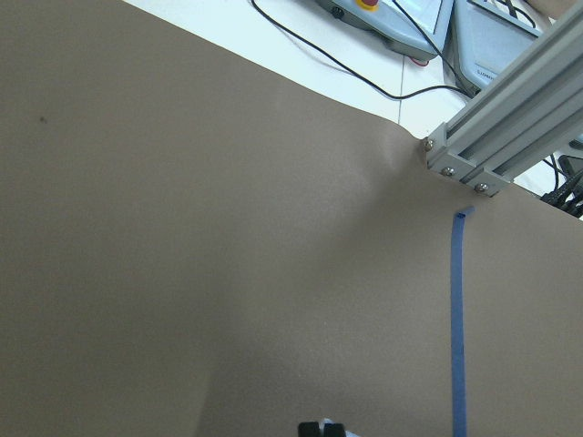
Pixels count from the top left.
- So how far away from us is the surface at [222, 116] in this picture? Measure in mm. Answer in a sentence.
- The camera sees the surface at [222, 116] at a depth of 281 mm.
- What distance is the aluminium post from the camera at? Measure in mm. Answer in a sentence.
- Measured from the camera, the aluminium post is 280 mm away.
